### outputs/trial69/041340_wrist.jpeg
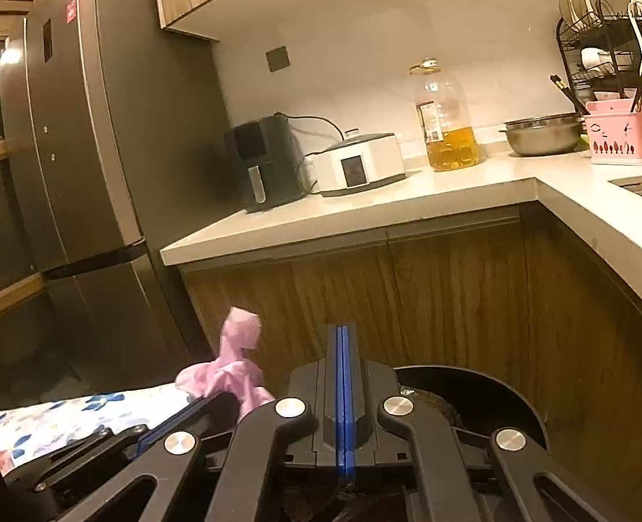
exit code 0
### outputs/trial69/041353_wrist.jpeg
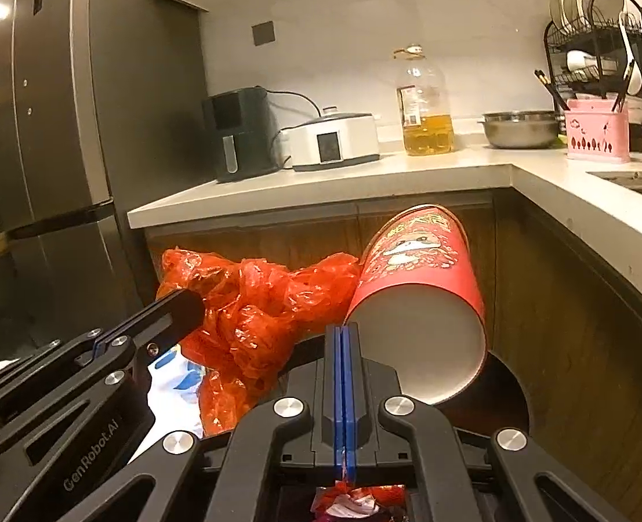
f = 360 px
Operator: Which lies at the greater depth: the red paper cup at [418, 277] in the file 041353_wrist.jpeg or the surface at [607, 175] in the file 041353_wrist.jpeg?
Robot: surface at [607, 175] in the file 041353_wrist.jpeg
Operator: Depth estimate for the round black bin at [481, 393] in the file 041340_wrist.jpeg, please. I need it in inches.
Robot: 10.9
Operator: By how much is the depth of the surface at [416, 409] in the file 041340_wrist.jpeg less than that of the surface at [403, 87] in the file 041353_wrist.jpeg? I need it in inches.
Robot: 34.3
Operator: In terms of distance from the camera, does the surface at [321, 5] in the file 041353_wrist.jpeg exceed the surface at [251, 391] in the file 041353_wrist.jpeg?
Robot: yes
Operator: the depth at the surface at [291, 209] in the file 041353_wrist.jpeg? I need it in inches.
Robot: 31.6
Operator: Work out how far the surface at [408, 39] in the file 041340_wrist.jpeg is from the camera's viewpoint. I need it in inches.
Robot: 41.6
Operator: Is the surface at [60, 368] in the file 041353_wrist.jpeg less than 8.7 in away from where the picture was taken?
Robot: yes
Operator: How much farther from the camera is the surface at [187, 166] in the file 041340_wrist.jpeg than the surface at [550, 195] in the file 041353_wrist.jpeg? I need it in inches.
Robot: 27.9
